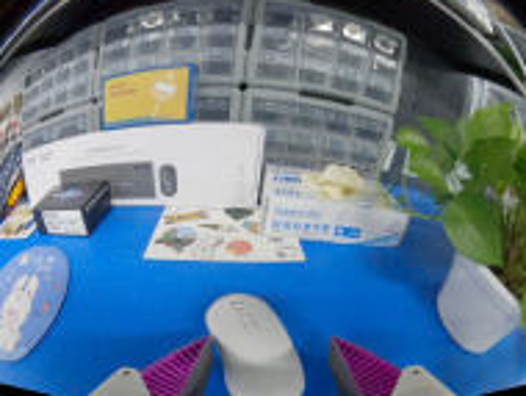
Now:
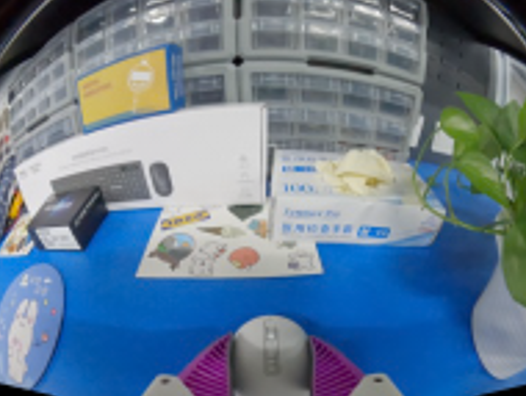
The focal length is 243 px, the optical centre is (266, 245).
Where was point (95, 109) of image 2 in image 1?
[118, 109]
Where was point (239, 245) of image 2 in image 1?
[235, 238]
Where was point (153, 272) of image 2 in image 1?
[159, 255]
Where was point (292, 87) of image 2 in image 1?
[284, 113]
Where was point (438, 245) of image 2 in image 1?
[404, 246]
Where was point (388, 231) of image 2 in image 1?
[360, 231]
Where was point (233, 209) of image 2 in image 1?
[229, 211]
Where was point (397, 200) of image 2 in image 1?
[366, 205]
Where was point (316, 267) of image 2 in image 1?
[300, 256]
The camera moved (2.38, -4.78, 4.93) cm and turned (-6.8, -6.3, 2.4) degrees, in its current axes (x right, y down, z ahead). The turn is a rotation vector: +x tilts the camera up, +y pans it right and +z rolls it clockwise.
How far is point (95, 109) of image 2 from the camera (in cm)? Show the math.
In image 1: (118, 109)
Lens distortion: too large to triangulate
Depth ≈ 21.8 cm
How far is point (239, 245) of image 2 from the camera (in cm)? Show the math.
In image 1: (235, 238)
Lens distortion: small
With the camera's turn undone = (235, 238) rotated by (6.8, 6.3, -2.4) degrees = (261, 210)
Shift in y = 210 - 245 = -35 px
Pixels from centre = 210 - 245 = -35 px
Depth = (focal length * move down - pixels from centre * move ahead) / shift = (243 * (-4.78) - (-35) * 4.93) / (-35) = (-1161.54 - (-172.55)) / (-35) = -988.99 / (-35) = 28.3 cm
